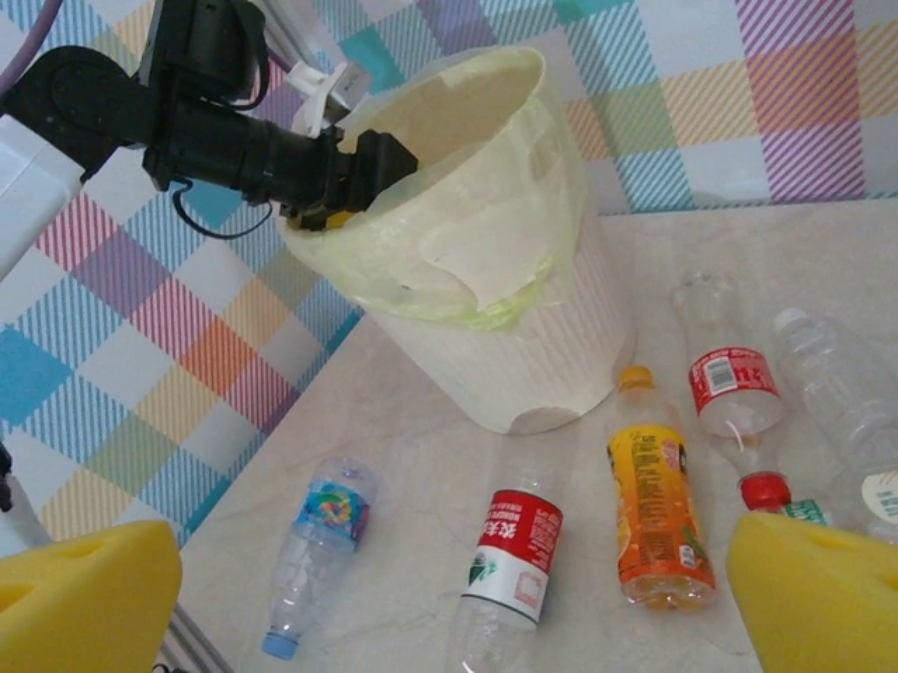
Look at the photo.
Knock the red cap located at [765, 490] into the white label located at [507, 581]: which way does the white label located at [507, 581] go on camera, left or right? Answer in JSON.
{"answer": "left"}
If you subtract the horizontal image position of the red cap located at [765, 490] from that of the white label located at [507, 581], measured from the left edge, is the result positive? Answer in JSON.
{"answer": "no"}
